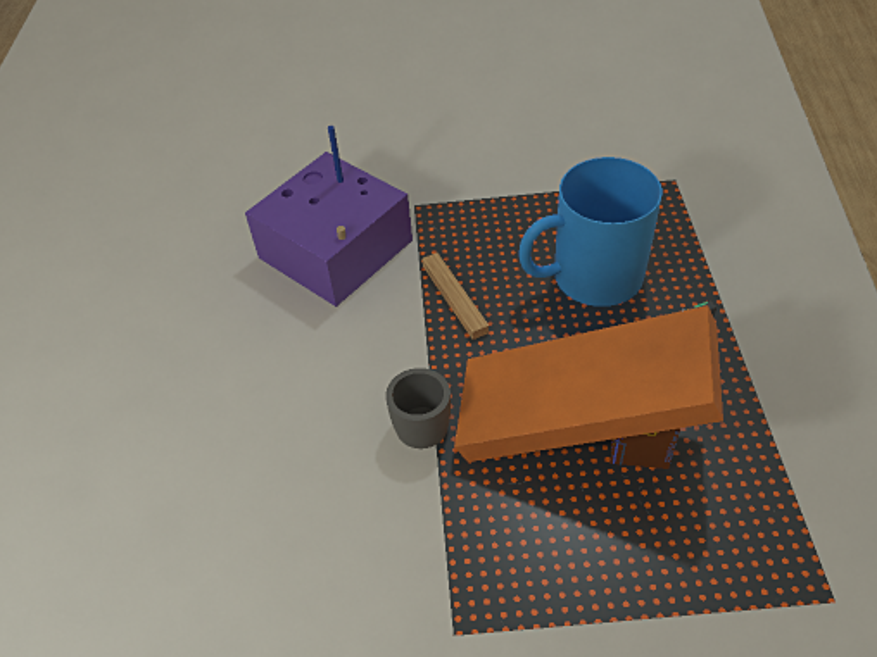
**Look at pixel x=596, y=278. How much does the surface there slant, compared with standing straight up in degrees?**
1

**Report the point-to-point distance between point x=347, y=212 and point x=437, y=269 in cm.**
9

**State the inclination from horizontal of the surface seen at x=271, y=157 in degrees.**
0

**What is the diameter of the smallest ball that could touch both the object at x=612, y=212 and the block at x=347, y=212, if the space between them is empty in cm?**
12

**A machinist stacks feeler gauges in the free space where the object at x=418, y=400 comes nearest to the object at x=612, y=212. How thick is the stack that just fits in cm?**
13

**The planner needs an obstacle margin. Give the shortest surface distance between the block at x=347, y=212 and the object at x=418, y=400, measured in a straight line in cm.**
13

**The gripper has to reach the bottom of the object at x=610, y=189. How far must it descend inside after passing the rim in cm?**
9

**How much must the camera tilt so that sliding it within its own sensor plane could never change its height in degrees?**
40

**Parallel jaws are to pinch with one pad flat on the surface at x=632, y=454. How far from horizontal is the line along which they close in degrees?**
0

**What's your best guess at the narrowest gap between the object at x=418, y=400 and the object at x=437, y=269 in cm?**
7

